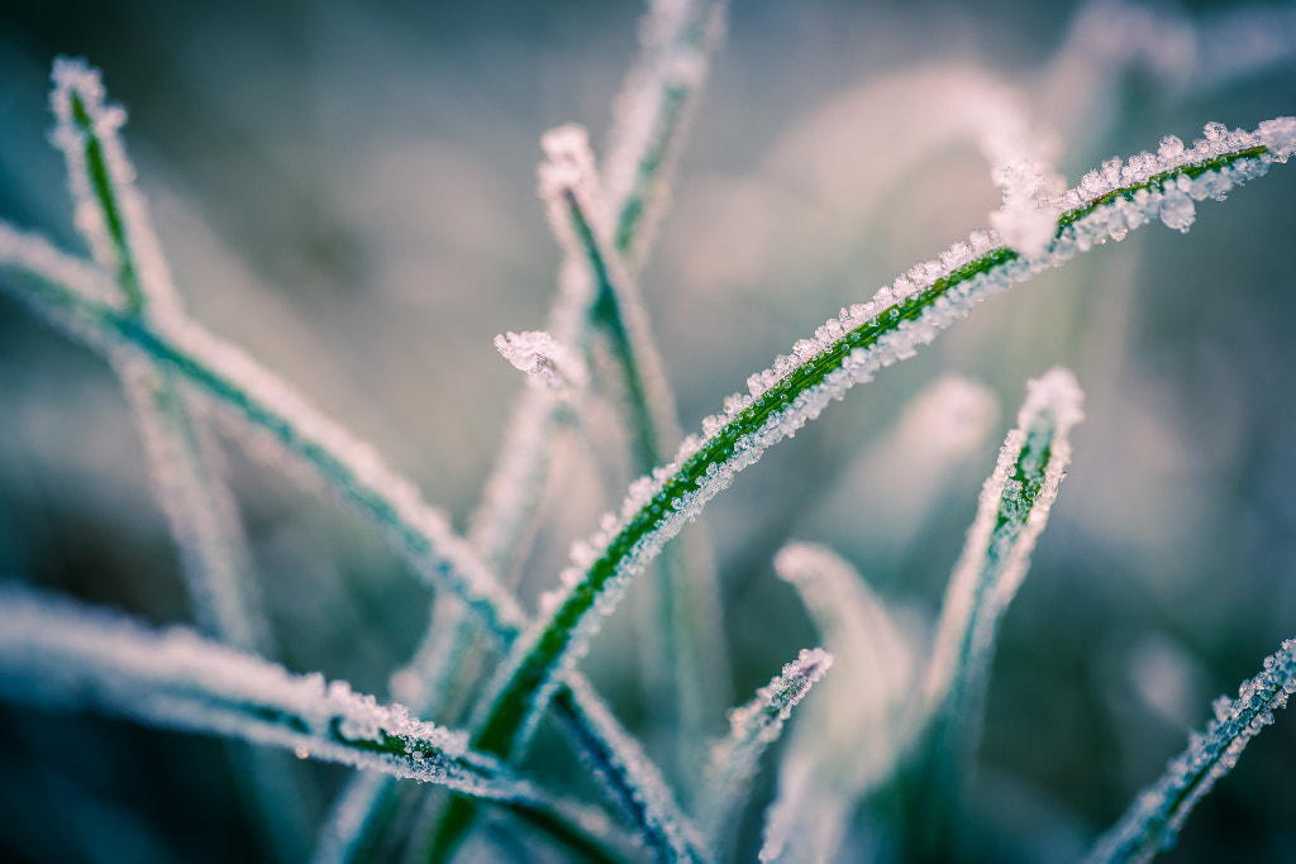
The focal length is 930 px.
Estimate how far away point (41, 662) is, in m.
0.034
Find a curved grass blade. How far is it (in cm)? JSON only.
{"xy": [654, 437], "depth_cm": 6.1}
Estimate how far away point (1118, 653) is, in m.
0.080
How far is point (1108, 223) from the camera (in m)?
0.044
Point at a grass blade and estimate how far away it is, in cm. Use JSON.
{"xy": [756, 735], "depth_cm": 4.9}
